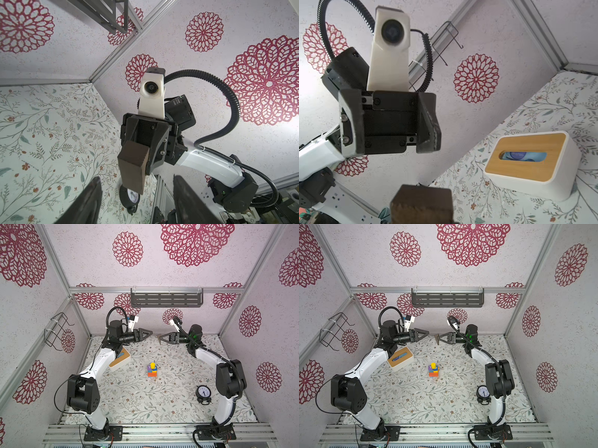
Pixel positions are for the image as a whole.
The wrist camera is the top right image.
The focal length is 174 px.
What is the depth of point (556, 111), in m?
0.490
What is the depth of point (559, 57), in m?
0.606
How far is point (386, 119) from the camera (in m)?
0.204
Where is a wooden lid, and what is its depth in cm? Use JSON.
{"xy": [530, 160], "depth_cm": 38.5}
